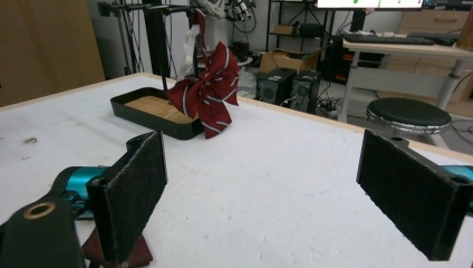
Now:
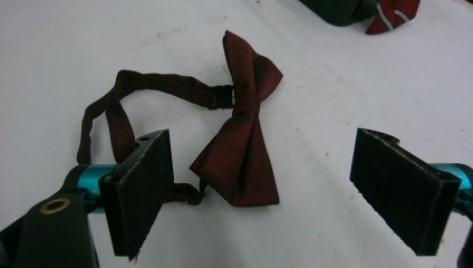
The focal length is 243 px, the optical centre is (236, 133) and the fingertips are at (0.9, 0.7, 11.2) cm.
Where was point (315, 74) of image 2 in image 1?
[174, 173]
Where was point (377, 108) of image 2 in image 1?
[217, 179]
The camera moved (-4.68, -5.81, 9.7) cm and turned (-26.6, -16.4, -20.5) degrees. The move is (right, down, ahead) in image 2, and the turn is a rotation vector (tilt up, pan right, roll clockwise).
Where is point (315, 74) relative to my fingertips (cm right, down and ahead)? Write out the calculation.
Same point in image 1: (174, 173)
Lens distortion: small
Corrected for the turn = (174, 173) rotated by (26.6, 16.4, 20.5) degrees = (254, 47)
Shift in x = 254 − 315 = -61 px
Pixels from centre = 254 − 236 = 18 px
Depth = (focal length × move right − pixels from centre × move ahead) / shift = (243 × (-4.68) − 18 × 9.7) / (-61) = (-1137.24 − 174.6) / (-61) = -1311.84 / (-61) = 21.5 cm
Right of the camera = (x − centre x) × depth / focal length = (315 − 236) × 21.5 / 243 = 7.0 cm
Down from the camera = (y − centre y) × depth / focal length = (74 − 133) × 21.5 / 243 = -5.2 cm
From the fingertips = (right, down, depth) − fingertips = (7.0, -5.2, 21.5) − (0.9, 0.7, 11.2) = (6.1, -5.9, 10.3) cm
Would closing now pinch that exact spot? no
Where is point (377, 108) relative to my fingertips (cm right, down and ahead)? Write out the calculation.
Same point in image 1: (217, 179)
Lens distortion: small
Corrected for the turn = (217, 179) rotated by (26.6, 16.4, 20.5) degrees = (293, 68)
Shift in x = 293 − 377 = -84 px
Pixels from centre = 293 − 236 = 57 px
Depth = (focal length × move right − pixels from centre × move ahead) / shift = (243 × (-4.68) − 57 × 9.7) / (-84) = (-1137.24 − 552.9) / (-84) = -1690.14 / (-84) = 20.1 cm
Right of the camera = (x − centre x) × depth / focal length = (377 − 236) × 20.1 / 243 = 11.7 cm
Down from the camera = (y − centre y) × depth / focal length = (108 − 133) × 20.1 / 243 = -2.1 cm
From the fingertips = (right, down, depth) − fingertips = (11.7, -2.1, 20.1) − (0.9, 0.7, 11.2) = (10.8, -2.8, 8.9) cm
Would closing now pinch that exact spot? no
